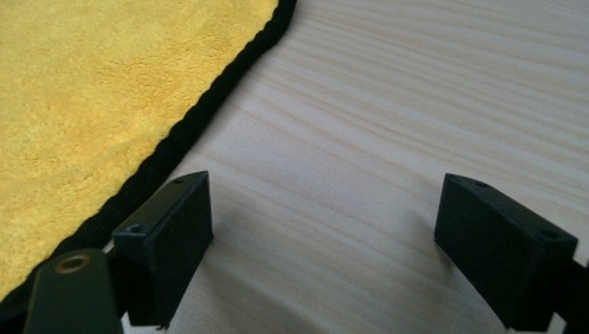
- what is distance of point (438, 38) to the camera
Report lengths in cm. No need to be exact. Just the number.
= 15
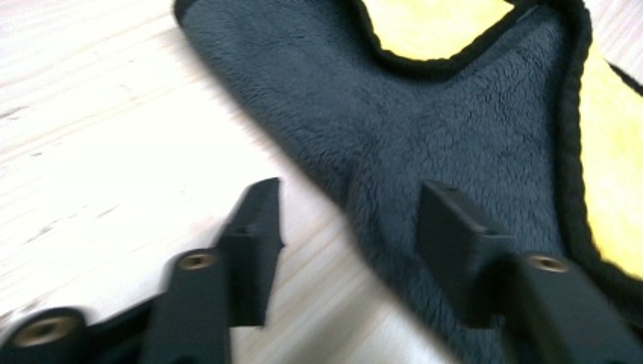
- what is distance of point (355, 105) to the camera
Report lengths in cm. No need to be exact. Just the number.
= 15
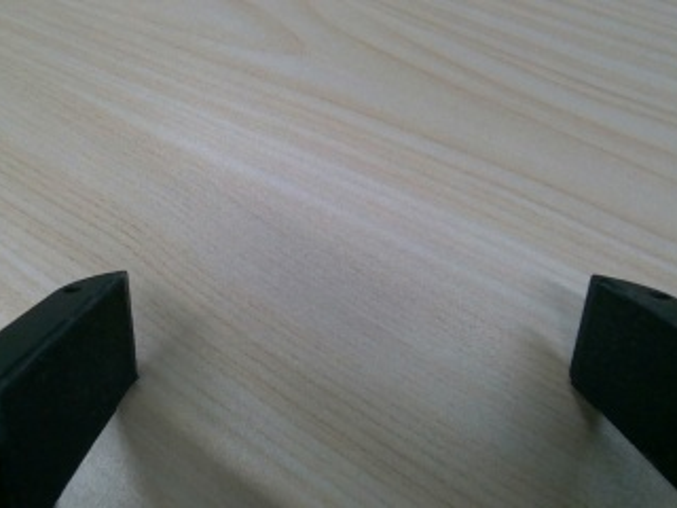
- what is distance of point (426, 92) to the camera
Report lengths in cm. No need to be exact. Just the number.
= 14
